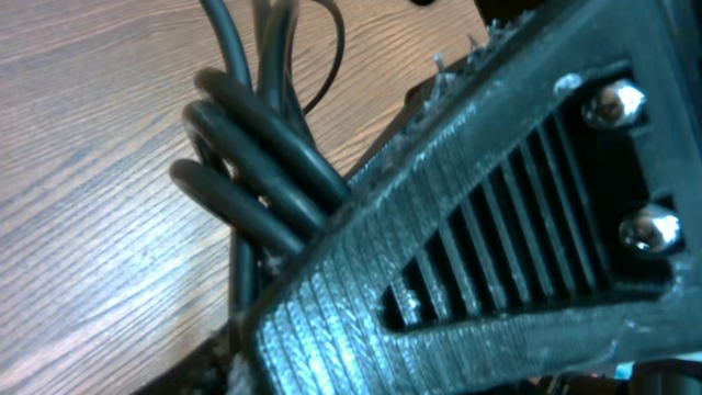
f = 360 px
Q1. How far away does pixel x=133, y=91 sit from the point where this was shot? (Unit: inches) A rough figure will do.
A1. Roughly 13 inches

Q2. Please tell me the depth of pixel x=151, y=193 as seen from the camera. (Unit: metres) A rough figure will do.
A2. Roughly 0.31 metres

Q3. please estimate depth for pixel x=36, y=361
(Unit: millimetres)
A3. Roughly 244 millimetres

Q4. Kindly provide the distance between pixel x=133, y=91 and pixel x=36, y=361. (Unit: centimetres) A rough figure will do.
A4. Roughly 23 centimetres

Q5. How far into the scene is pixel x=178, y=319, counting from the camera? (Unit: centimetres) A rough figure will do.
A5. Roughly 29 centimetres

